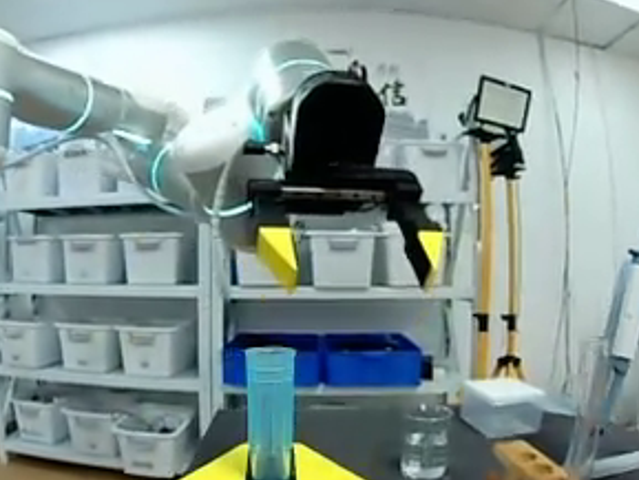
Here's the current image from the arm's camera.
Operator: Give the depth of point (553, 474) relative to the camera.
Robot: 1.0 feet
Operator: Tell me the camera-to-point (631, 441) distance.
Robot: 1.8 feet
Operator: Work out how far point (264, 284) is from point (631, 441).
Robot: 5.2 feet
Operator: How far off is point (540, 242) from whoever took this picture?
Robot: 8.4 feet
